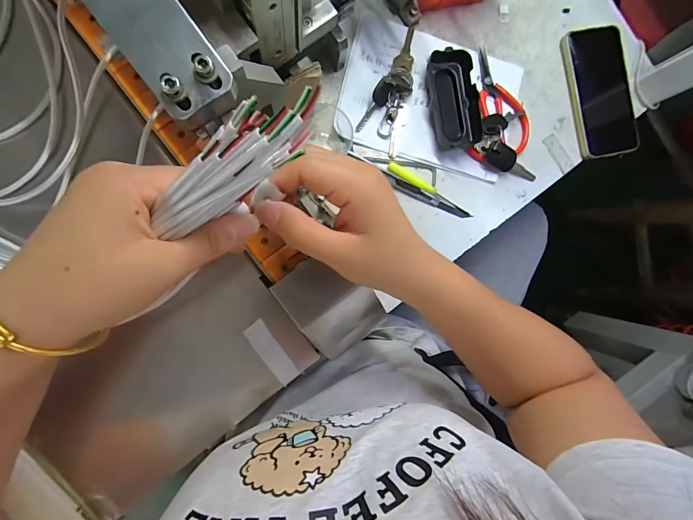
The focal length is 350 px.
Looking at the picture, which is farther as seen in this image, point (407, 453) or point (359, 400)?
point (359, 400)

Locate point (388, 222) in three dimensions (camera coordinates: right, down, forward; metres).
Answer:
(0.024, -0.022, 0.198)

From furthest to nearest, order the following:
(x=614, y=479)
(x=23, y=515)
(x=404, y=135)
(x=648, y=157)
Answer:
(x=648, y=157) > (x=404, y=135) > (x=23, y=515) > (x=614, y=479)

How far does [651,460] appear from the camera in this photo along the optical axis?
7.39 inches

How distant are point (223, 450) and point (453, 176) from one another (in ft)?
1.201

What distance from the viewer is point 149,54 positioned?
182 millimetres

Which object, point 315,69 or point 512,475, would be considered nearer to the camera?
point 512,475

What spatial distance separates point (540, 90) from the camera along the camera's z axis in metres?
0.437

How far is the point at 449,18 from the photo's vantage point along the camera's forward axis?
1.376ft

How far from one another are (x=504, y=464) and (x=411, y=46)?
0.427 metres

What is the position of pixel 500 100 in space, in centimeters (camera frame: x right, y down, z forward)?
(18.9, -19.5, 42.4)

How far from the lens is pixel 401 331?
43.3 cm

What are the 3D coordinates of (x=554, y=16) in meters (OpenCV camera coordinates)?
(0.265, -0.312, 0.442)

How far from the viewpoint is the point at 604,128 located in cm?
49.0

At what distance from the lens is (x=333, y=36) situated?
0.350 metres

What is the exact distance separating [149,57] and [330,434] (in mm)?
243

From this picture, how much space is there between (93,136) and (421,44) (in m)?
0.355

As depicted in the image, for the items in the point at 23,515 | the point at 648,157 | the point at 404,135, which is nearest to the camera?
the point at 23,515

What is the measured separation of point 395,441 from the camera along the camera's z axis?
0.205 m

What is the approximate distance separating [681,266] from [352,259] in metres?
1.354

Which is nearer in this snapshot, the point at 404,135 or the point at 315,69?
the point at 315,69

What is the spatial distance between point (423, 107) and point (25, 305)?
0.407 metres

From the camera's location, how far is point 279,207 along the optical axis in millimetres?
199
